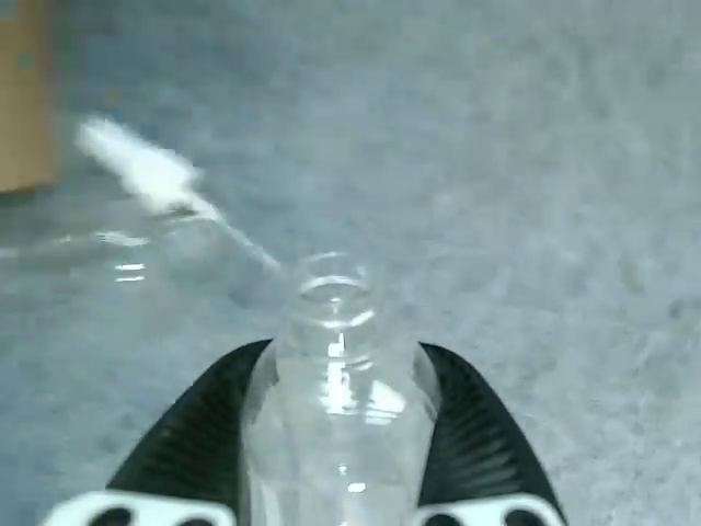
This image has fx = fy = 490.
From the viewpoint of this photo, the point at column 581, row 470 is 272 millimetres away.
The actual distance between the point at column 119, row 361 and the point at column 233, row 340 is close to 54 millimetres.
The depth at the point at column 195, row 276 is 228 millimetres.
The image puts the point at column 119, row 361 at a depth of 236 millimetres.
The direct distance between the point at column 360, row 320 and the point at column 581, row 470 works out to 155 millimetres.
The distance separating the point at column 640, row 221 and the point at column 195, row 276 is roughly 212 millimetres.
